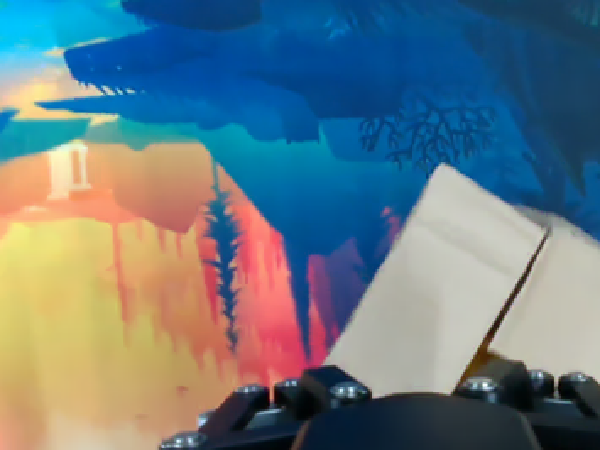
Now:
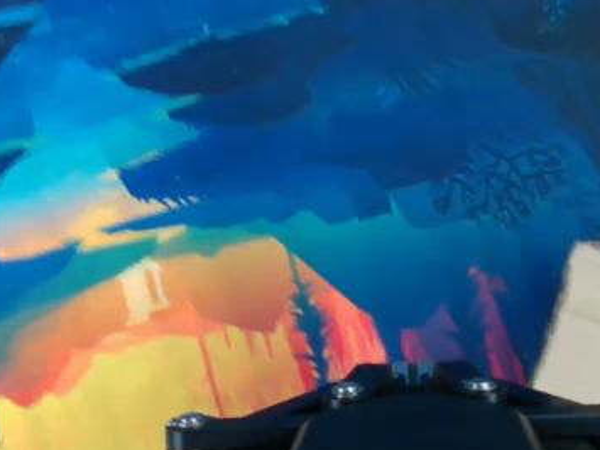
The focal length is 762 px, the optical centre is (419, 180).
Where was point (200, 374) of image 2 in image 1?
[108, 261]
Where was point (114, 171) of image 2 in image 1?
[60, 50]
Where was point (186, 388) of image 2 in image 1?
[93, 271]
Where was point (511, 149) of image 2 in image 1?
[445, 103]
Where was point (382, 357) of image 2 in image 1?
[286, 278]
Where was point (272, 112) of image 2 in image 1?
[223, 23]
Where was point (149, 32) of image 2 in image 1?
out of view
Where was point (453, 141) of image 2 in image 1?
[391, 84]
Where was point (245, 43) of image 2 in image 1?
out of view
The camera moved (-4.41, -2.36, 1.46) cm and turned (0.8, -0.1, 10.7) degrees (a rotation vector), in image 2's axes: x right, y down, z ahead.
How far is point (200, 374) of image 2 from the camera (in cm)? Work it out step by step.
Match in image 1: (108, 261)
Lens distortion: small
With the camera's turn undone = (108, 261) rotated by (-0.8, 0.1, -10.7) degrees = (130, 328)
Parallax in x = 130 − 200 = -70 px
Pixels from centre = 130 − 419 = -289 px
Depth = (focal length × move right − pixels from centre × move ahead) / parallax = (762 × (-4.41) − (-289) × 1.46) / (-70) = (-3360.42 − (-421.94)) / (-70) = -2938.48 / (-70) = 42.0 cm
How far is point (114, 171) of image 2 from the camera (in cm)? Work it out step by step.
Match in image 1: (60, 50)
Lens distortion: small
With the camera's turn undone = (60, 50) rotated by (-0.8, 0.1, -10.7) degrees = (45, 130)
Parallax in x = 45 − 114 = -69 px
Pixels from centre = 45 − 419 = -374 px
Depth = (focal length × move right − pixels from centre × move ahead) / parallax = (762 × (-4.41) − (-374) × 1.46) / (-69) = (-3360.42 − (-546.04)) / (-69) = -2814.38 / (-69) = 40.8 cm
